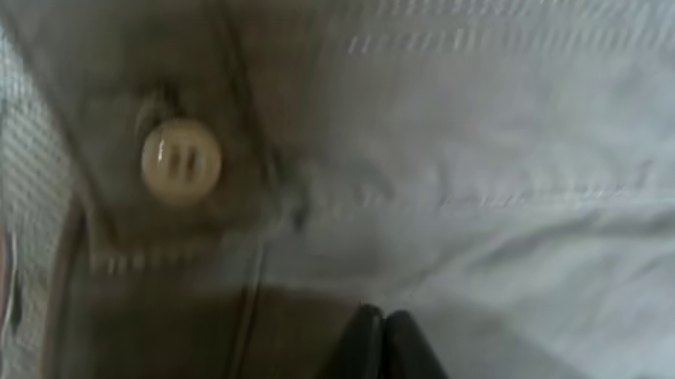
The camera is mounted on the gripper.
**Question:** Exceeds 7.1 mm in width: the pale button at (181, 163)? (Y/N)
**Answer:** Y.

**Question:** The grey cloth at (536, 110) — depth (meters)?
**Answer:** I'd estimate 0.116 m.

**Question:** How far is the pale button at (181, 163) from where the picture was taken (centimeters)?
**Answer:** Roughly 10.6 cm from the viewpoint.

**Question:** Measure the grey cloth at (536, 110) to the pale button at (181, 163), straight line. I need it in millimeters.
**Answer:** About 81 mm.

